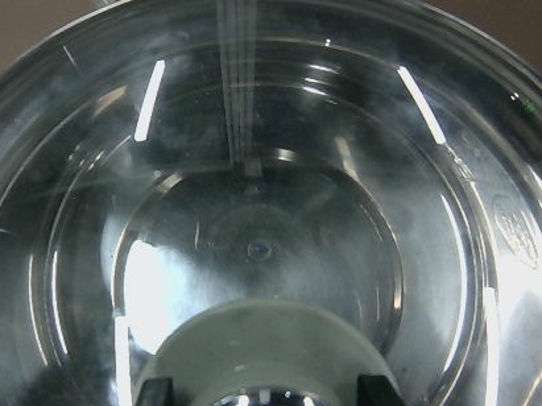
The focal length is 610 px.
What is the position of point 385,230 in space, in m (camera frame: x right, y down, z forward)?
(0.052, 0.012, 0.285)

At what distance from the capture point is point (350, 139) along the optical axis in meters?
0.262

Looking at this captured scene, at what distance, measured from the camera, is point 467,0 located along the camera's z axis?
308 millimetres

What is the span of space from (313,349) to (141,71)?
11.4cm

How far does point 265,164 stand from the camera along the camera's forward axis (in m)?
0.274

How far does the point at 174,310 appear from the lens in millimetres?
284

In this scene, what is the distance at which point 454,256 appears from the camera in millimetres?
274

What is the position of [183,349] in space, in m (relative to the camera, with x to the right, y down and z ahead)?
(-0.022, 0.037, 0.154)

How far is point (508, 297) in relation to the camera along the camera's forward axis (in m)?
0.250

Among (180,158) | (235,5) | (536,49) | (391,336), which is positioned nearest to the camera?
(235,5)

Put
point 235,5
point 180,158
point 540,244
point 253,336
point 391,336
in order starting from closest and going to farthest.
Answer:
point 253,336
point 235,5
point 540,244
point 180,158
point 391,336

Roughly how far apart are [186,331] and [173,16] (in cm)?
9.9

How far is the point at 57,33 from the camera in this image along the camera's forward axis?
181 mm

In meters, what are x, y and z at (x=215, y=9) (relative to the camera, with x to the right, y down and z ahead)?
(-0.018, -0.062, 0.192)

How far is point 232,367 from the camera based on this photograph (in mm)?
146

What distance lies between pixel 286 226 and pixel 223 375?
147 mm

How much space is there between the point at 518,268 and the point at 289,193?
10.0cm

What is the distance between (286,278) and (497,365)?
9.5 cm

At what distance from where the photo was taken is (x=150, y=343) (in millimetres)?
285

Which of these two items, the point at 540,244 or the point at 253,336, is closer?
the point at 253,336

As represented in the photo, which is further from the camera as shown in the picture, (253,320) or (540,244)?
(540,244)

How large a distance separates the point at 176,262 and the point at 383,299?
0.322ft

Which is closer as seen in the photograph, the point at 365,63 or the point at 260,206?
the point at 365,63
